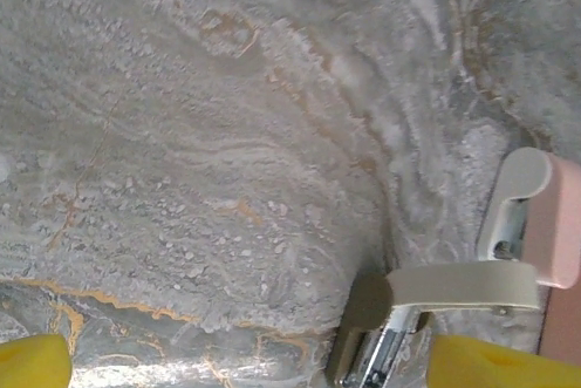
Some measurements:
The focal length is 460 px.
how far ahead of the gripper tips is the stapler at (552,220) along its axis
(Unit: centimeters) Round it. 12 cm.
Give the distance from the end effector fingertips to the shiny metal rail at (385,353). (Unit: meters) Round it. 0.14 m.
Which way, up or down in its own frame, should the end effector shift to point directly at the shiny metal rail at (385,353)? Down.
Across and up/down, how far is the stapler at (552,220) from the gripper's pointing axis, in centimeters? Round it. Right by 14 cm, then down by 4 cm.
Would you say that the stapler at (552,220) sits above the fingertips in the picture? Yes.
